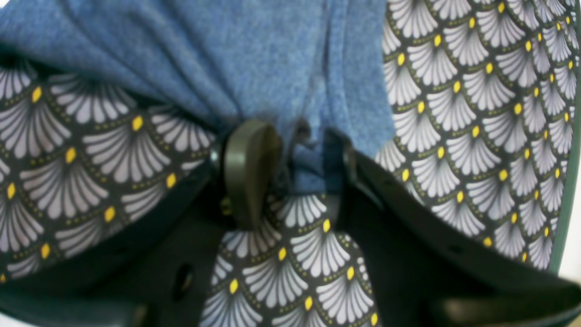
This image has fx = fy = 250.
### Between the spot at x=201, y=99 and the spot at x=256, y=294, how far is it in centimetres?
9.6 cm

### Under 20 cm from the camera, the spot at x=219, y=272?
yes

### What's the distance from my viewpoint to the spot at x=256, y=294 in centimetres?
12.2 cm

